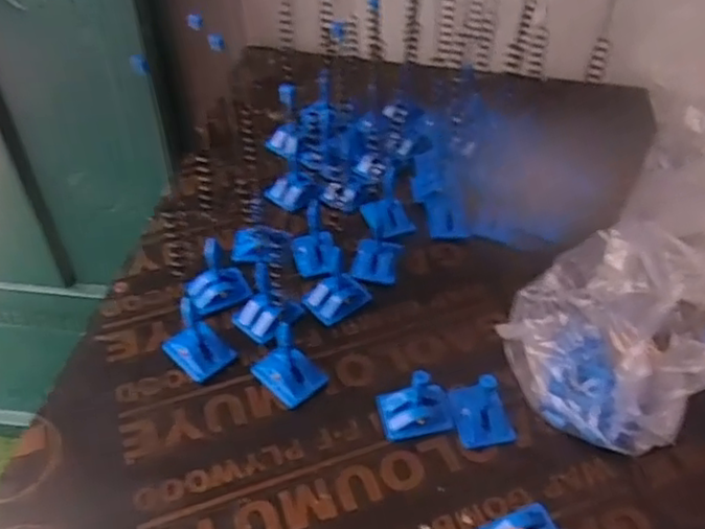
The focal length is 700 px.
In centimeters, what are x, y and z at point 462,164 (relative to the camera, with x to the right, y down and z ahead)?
(10.4, -9.4, 65.6)

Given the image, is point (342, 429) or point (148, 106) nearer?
point (342, 429)

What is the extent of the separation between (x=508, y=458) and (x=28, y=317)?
872 millimetres

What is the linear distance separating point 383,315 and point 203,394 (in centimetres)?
14.5

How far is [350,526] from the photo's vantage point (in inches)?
16.41

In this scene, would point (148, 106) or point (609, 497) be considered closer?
point (609, 497)

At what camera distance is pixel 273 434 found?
0.459 metres

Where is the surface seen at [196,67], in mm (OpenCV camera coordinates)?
(-176, -222, 788)

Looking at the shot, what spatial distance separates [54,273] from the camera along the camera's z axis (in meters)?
1.018

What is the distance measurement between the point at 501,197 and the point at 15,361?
88.9cm

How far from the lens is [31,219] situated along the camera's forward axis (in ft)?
3.115

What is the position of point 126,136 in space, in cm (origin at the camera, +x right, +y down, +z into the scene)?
(-26.4, -14.9, 81.4)

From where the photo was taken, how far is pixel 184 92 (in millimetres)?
793

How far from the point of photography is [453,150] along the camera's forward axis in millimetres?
678

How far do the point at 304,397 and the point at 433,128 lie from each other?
0.337 meters

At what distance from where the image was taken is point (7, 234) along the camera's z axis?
3.210 ft

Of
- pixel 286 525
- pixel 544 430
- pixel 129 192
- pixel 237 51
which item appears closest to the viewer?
pixel 286 525

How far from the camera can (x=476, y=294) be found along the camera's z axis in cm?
54.7

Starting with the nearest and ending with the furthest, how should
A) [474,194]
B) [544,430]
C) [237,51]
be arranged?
[544,430] → [474,194] → [237,51]

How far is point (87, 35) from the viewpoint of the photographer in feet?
2.462

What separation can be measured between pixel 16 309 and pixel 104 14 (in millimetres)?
546

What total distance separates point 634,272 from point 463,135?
0.935 feet

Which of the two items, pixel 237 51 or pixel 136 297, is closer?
pixel 136 297
